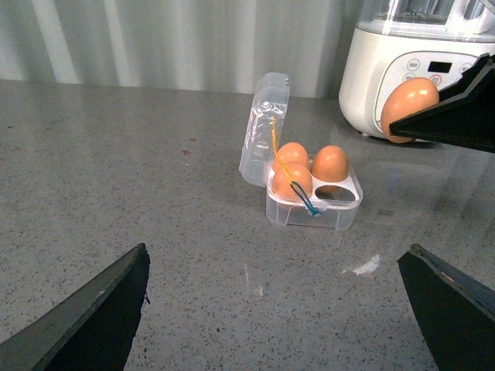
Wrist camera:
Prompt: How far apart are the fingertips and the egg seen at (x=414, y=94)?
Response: About 20.1 centimeters.

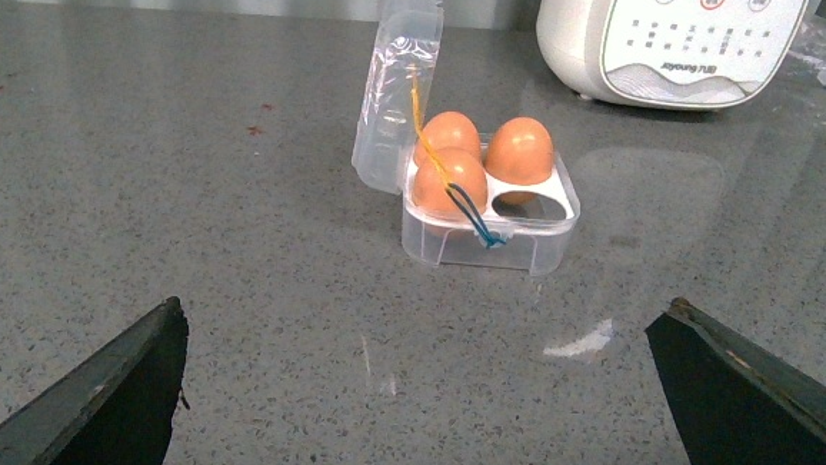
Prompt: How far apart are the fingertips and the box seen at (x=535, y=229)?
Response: About 21.6 centimeters.

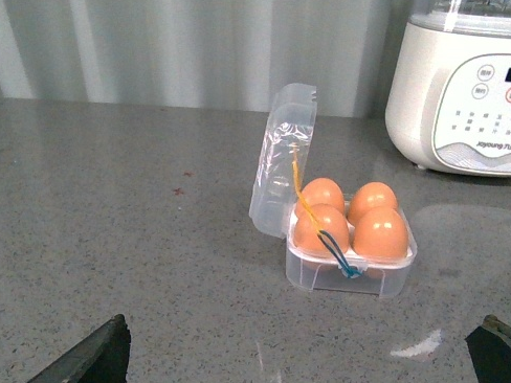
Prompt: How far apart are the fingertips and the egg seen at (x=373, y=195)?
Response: About 26.0 centimeters.

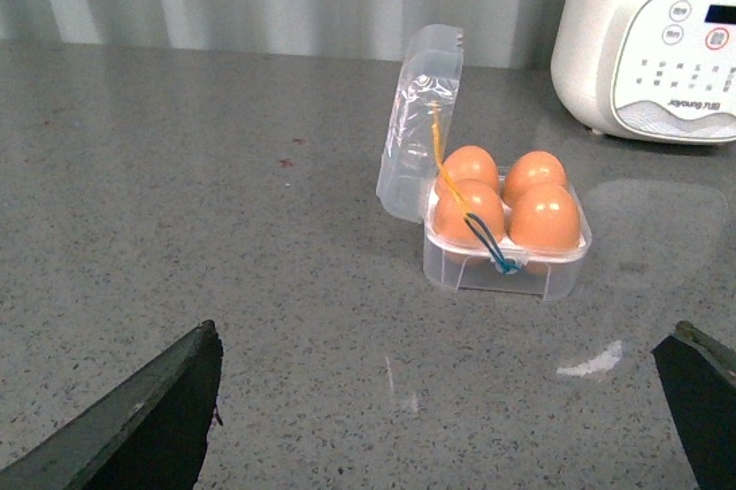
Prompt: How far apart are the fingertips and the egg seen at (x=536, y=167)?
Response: About 26.0 centimeters.

